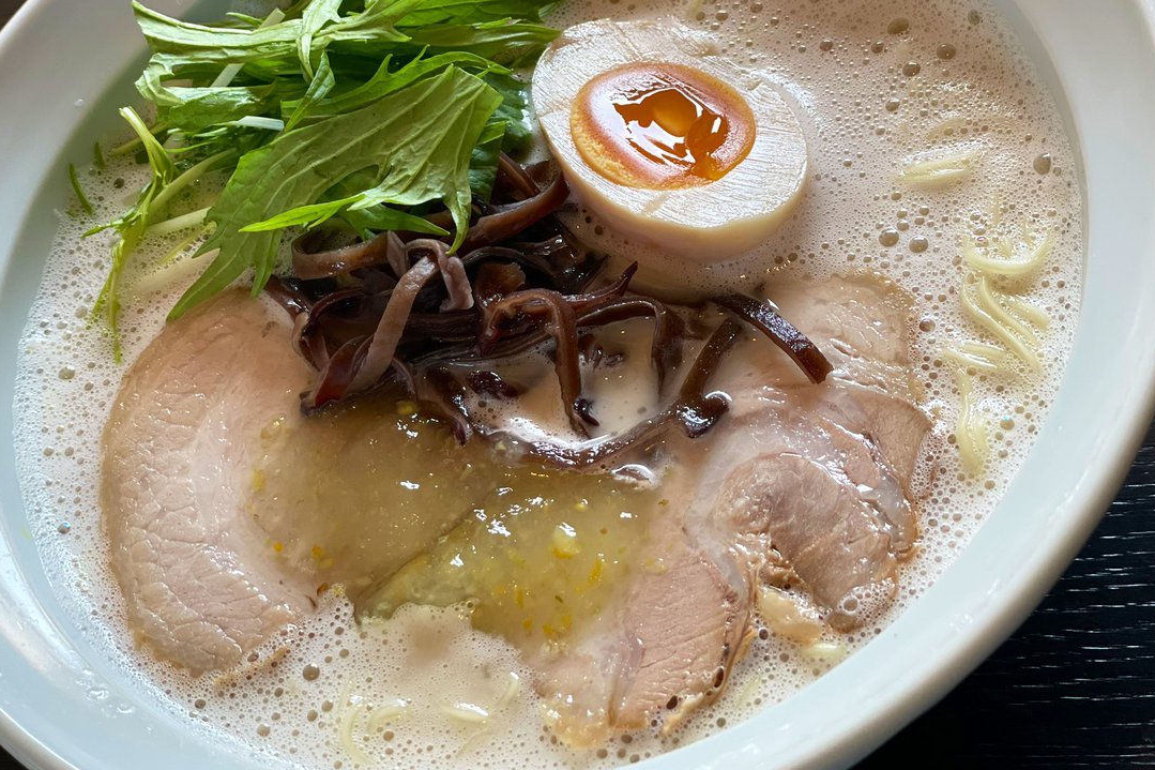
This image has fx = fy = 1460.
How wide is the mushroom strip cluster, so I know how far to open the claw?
The span of the mushroom strip cluster from edge to edge is 49mm.
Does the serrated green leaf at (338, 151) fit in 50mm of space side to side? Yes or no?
Yes.
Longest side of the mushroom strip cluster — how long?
End to end, the mushroom strip cluster spans about 101mm.
